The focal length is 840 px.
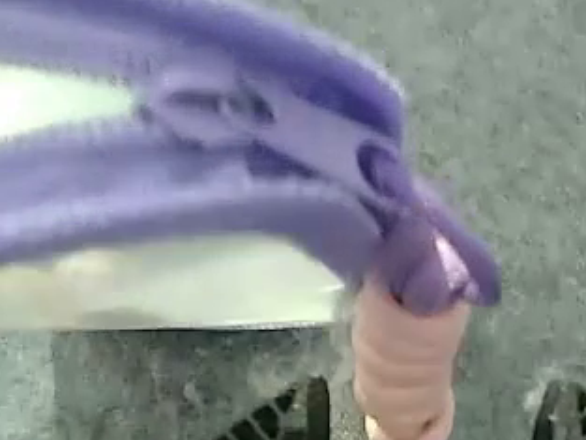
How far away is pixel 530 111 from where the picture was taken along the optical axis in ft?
1.106

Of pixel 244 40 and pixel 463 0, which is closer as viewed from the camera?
pixel 244 40

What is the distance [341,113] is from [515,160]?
239 mm

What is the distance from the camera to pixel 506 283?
0.291 metres

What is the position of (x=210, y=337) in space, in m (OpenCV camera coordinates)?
(-0.027, 0.039, 0.282)

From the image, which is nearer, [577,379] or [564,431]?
[564,431]

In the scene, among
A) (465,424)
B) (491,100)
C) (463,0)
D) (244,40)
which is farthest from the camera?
(463,0)

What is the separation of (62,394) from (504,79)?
20.9cm

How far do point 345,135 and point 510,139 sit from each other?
246 millimetres

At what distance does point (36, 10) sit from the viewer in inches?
3.56

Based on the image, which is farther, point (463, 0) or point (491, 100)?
point (463, 0)

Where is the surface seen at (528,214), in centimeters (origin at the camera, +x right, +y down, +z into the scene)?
(8.8, -0.2, 30.9)

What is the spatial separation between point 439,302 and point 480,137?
22.2 cm

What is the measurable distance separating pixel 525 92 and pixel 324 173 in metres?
0.268

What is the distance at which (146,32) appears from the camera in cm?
9.1

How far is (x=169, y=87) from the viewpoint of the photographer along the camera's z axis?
91mm

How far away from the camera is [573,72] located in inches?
13.73

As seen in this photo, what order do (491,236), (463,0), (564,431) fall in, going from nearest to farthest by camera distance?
1. (564,431)
2. (491,236)
3. (463,0)

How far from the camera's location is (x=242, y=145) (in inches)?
3.71

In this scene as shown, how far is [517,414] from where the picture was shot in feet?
0.867

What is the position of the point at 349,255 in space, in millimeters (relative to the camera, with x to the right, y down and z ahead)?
(7, 5, 107)

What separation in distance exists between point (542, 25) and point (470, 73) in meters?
0.046

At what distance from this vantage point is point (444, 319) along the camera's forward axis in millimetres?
122
